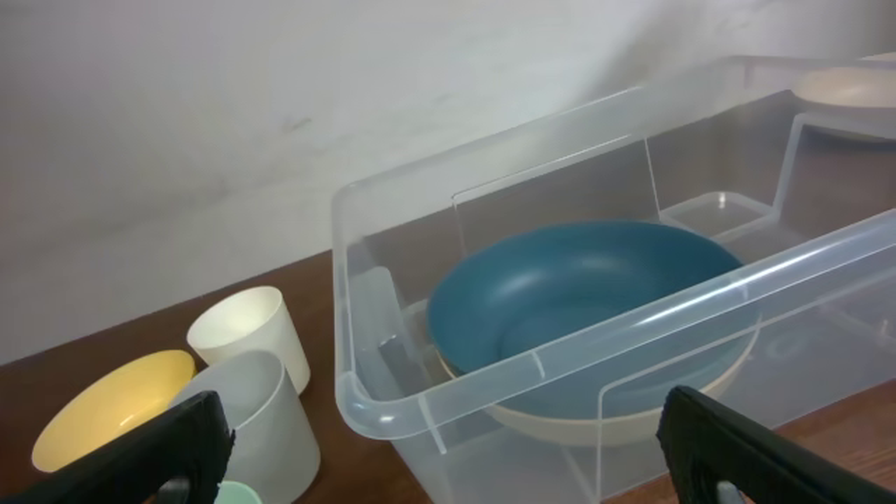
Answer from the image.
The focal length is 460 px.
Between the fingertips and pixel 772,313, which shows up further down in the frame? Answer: the fingertips
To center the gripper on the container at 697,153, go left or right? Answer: right
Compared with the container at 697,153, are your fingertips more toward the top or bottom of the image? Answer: bottom
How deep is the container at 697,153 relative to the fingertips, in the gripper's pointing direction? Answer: 37.0cm
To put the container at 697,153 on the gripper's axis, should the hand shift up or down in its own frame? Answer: down
